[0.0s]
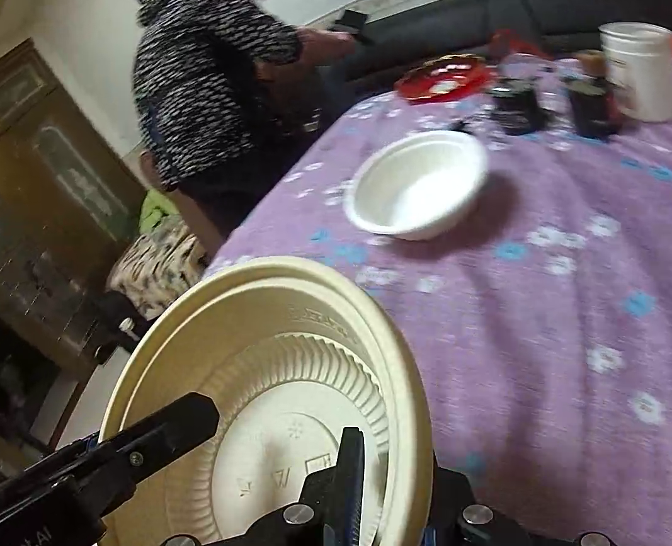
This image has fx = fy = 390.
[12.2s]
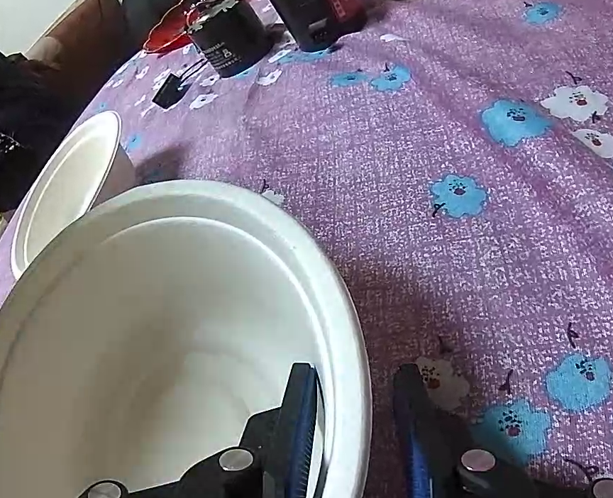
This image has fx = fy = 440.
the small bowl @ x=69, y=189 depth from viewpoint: 31.4cm.
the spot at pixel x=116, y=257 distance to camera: 15.8cm.
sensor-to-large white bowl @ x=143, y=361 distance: 16.6cm.
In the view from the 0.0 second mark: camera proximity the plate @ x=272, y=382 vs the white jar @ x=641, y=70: The plate.
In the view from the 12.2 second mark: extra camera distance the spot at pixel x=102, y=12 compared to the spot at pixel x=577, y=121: 134.0cm.
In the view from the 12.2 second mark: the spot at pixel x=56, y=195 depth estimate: 31.1cm.
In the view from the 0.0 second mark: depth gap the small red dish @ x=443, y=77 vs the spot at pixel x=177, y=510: 49.2cm.
